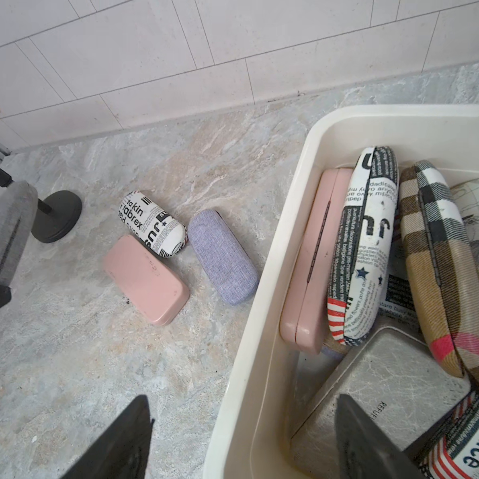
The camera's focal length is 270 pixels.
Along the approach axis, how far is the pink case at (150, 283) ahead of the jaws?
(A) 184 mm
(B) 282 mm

(B)

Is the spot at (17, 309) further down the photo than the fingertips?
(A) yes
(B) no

(B)

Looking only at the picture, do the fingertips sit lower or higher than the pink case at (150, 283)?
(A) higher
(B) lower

(B)

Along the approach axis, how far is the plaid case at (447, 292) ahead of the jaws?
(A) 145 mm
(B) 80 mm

(B)

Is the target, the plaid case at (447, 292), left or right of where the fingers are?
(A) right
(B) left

(A)

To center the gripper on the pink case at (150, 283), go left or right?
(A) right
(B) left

(B)

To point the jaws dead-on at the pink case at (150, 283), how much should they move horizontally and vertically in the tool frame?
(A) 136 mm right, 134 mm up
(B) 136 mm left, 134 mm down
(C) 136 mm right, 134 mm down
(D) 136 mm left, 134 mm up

(B)

